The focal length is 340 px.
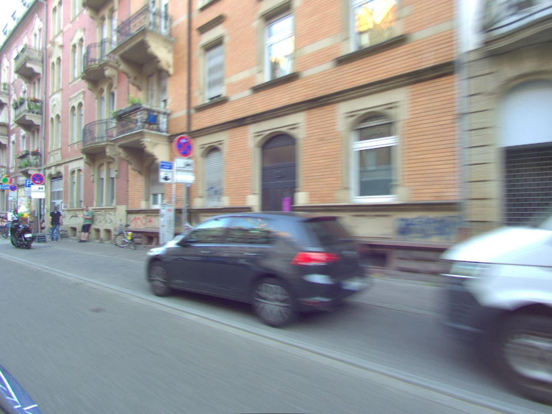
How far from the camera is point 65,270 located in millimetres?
8930

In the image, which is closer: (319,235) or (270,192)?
(319,235)

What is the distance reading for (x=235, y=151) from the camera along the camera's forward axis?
34.6 ft

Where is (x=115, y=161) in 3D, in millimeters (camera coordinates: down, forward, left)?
(-1963, 15416, 7192)

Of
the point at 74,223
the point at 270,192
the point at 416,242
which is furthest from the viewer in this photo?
the point at 74,223

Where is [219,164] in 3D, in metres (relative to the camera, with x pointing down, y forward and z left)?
(-1.36, 11.38, 1.85)

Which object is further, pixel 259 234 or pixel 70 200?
pixel 70 200

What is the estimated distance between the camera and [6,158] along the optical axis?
98.5 ft

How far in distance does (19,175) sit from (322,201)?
1091 inches

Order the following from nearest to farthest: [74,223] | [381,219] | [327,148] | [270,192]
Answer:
[381,219] → [327,148] → [270,192] → [74,223]

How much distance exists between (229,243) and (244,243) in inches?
13.4

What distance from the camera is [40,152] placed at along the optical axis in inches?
932

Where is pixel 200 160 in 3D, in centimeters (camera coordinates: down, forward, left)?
(-154, 1179, 257)

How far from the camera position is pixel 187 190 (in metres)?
12.0

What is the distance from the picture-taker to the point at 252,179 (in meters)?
10.1

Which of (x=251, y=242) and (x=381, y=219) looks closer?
(x=251, y=242)

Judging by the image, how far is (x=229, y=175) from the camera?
10.7 meters

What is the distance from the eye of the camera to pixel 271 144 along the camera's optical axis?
991 centimetres

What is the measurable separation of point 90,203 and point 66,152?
4.98 meters

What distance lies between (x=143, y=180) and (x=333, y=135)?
29.1ft

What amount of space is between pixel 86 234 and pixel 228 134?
10.6 m

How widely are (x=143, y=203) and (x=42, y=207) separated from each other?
1339 centimetres

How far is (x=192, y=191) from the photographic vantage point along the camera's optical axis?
11877 mm
